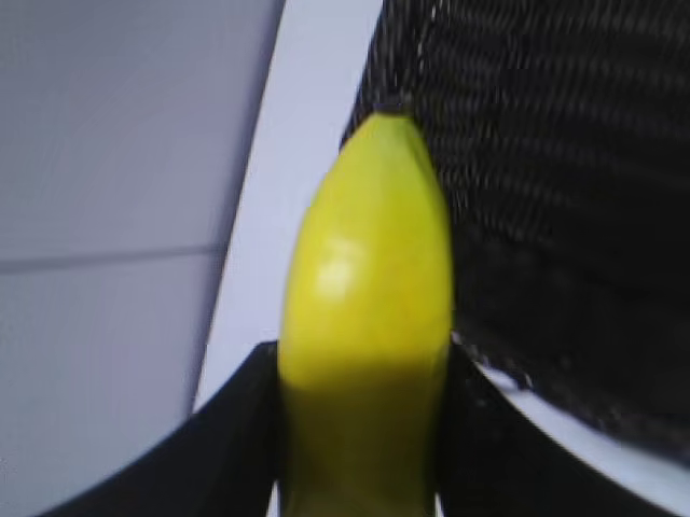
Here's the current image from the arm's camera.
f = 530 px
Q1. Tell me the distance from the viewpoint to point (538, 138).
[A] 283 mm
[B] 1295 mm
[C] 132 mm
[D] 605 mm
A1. A

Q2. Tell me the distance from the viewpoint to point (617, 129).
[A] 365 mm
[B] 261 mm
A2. B

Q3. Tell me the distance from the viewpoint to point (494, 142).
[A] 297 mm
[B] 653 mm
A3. A

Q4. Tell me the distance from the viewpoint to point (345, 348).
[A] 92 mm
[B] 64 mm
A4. A

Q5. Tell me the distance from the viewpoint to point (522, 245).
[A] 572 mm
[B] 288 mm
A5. B

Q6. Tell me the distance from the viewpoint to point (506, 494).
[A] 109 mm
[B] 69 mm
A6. B

